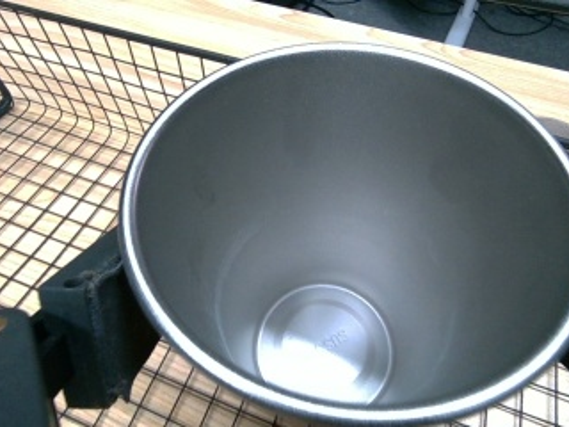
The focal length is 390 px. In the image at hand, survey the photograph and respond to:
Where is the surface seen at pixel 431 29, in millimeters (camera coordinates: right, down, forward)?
(587, -735, 1499)

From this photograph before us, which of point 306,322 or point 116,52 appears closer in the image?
point 306,322

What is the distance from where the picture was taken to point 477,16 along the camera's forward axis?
1509 mm

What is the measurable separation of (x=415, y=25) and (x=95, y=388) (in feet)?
5.70

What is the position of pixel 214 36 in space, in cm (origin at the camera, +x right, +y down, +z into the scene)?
(-5.5, -14.1, 31.1)

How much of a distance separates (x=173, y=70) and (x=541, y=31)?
5.588ft

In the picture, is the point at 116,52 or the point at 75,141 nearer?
the point at 75,141

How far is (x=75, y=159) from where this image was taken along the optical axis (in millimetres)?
238

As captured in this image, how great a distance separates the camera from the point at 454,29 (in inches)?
55.76

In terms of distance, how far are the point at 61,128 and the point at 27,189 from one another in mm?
48

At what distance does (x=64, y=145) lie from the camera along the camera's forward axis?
0.802 feet

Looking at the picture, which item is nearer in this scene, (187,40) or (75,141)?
(75,141)

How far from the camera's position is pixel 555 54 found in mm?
1354

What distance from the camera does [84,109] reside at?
264mm

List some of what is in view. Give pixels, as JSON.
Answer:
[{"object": "cup", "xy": [360, 223]}]

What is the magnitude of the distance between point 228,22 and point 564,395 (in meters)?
0.33

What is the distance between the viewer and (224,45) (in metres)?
0.30

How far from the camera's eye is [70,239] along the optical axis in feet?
0.67
